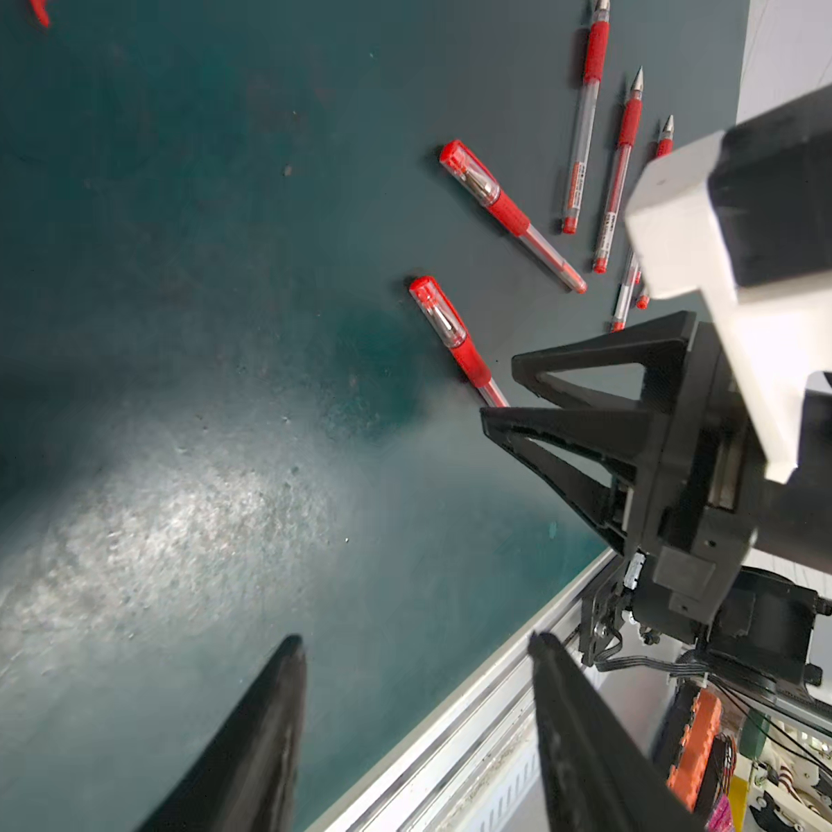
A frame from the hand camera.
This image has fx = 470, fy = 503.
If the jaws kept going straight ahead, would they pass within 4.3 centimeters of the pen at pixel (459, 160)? No.
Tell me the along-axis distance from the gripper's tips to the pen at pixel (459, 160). ~15.7 centimeters.
